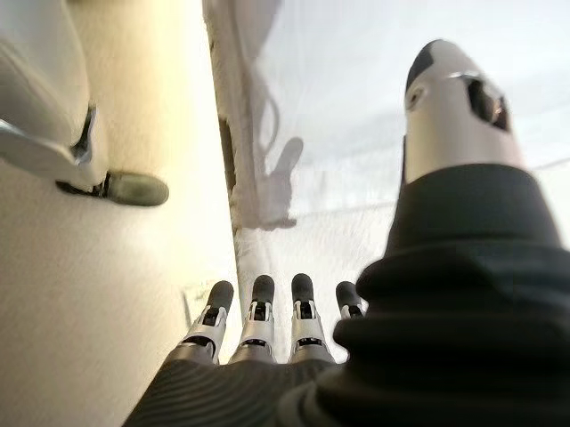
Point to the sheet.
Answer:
(356, 89)

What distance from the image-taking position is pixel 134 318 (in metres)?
0.530

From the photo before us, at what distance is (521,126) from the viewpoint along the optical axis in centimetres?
23.4

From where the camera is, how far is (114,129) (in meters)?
0.504

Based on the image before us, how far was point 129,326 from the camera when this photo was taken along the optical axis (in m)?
0.529

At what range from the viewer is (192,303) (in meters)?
0.548

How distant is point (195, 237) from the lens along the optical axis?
0.541m

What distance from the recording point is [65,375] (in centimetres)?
51.0
